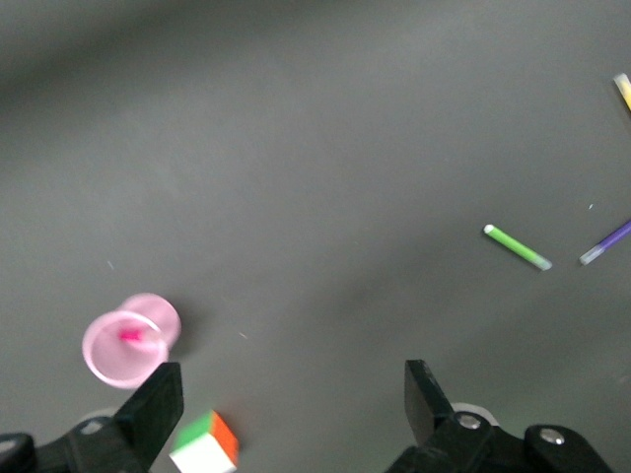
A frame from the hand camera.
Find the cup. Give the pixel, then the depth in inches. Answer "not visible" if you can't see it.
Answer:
(107, 358), 18.4 inches
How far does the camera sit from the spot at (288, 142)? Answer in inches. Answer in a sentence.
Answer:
By my estimate, the spot at (288, 142) is 21.3 inches from the camera.
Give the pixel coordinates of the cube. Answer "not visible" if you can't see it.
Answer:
(207, 446)
